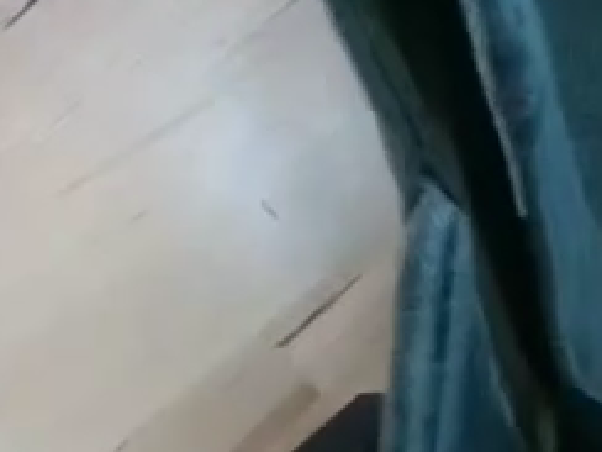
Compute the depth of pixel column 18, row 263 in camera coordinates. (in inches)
6 inches

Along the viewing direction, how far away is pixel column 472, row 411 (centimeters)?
9 centimeters

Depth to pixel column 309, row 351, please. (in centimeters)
16 centimeters

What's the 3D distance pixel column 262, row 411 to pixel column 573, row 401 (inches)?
3 inches

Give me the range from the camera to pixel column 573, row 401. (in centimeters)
10 centimeters

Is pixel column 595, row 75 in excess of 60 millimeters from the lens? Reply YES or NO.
YES

